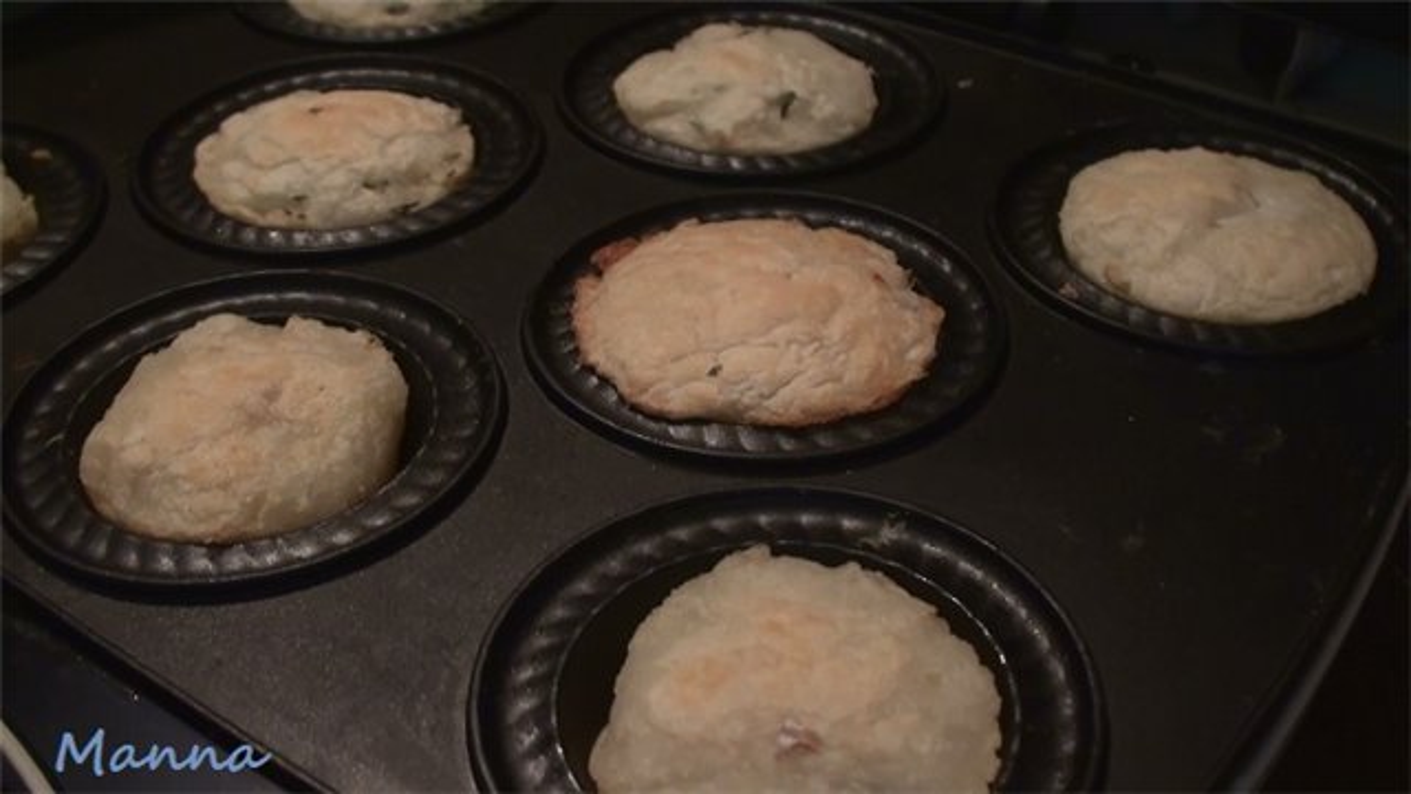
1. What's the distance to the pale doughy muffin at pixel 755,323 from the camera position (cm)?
Approximately 40.0 cm.
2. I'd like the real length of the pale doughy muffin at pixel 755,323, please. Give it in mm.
Roughly 75 mm at its longest.
